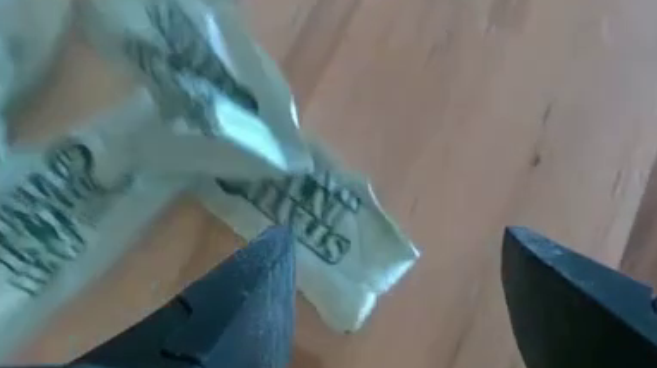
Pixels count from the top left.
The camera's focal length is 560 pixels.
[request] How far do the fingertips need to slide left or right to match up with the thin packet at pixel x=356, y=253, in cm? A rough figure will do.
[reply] 1 centimetre to the left.
